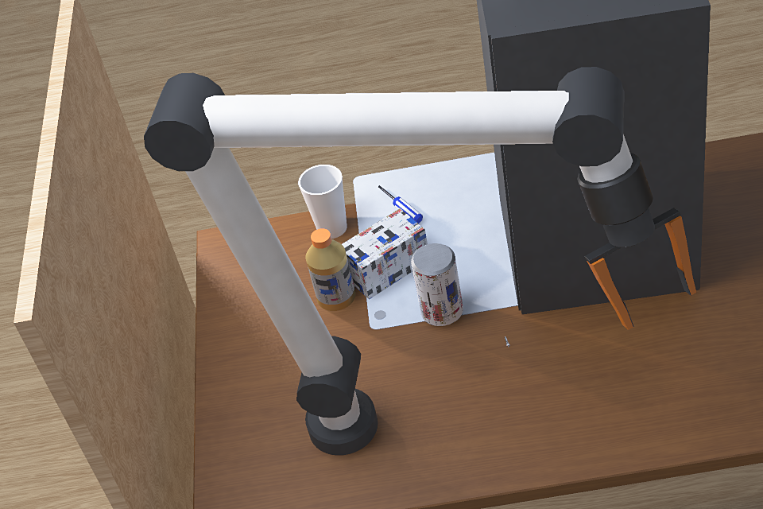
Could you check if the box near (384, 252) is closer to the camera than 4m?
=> Yes.
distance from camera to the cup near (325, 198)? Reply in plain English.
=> The depth at the cup near (325, 198) is 2.08m.
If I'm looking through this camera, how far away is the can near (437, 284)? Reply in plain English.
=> The estimated depth of the can near (437, 284) from the camera is 1.91m.
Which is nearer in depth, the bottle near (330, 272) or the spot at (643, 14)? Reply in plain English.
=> From the camera's viewpoint, the closer of the bottle near (330, 272) and the spot at (643, 14) is the spot at (643, 14).
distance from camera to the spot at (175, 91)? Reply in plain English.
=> Looking through the camera, the spot at (175, 91) is about 1.46m away.
